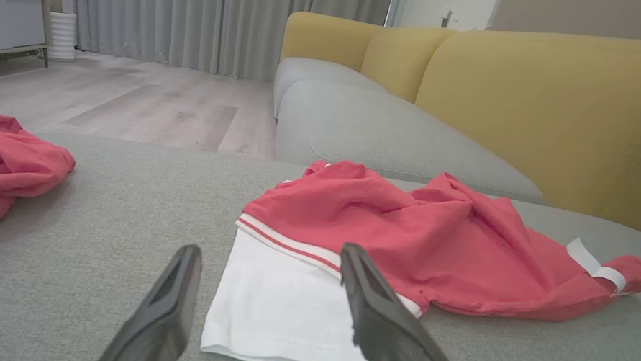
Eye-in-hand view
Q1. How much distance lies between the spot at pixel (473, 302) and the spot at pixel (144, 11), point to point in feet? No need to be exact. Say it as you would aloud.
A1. Thirteen feet

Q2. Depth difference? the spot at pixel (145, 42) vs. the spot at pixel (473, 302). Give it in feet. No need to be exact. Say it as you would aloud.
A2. Ten feet

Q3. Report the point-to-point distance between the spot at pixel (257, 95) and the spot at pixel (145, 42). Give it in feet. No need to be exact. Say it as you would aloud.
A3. Five feet

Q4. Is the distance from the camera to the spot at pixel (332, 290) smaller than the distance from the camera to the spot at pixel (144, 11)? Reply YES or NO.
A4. YES

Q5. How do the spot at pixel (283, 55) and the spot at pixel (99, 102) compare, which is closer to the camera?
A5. The spot at pixel (99, 102)

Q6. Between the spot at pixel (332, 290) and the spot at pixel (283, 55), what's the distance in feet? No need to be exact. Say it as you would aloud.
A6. Nine feet

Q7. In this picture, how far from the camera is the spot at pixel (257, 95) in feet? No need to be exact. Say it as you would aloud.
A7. Ten feet

